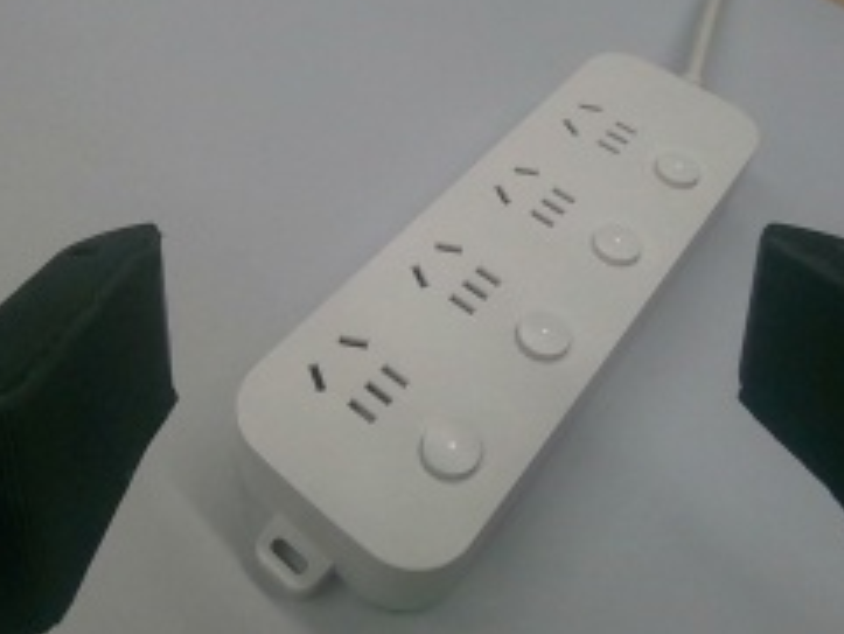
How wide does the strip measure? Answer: 6.5 cm.
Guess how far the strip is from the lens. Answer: 20.3 cm.
